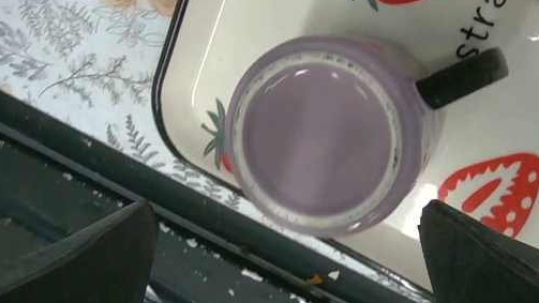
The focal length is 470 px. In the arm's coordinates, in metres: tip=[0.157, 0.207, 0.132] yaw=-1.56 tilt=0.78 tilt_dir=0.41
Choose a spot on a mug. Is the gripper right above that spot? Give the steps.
Mug: at (333, 124)
Going straight down, the gripper lands at: (324, 181)
Gap right in the picture ~ 0.004 m
Gap up in the picture ~ 0.023 m
Picture right, in the arm's axes = (cos(yaw), sin(yaw)) = (cos(-1.56), sin(-1.56)) = (0.011, -1.000)
Picture up, in the arm's axes = (-sin(yaw), cos(yaw)) = (1.000, 0.011)
Move = gap right * picture right + gap up * picture up = 0.004 * (0.011, -1.000) + 0.023 * (1.000, 0.011) = (0.023, -0.004) m
Goal = tip + move = (0.157, 0.207) + (0.023, -0.004) = (0.180, 0.203) m
Distance to move = sqrt(0.023**2 + (-0.004)**2) = 0.023 m
Lined up (within 0.02 m)? 0.023 >= 0.02, so no
